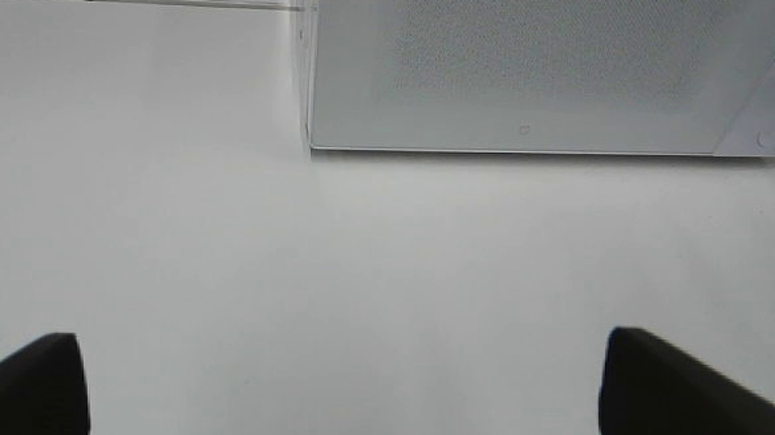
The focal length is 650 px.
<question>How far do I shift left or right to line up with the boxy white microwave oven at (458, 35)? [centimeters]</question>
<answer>8.0 cm right.</answer>
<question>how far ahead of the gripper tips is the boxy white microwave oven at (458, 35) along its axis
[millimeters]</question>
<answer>352 mm.</answer>
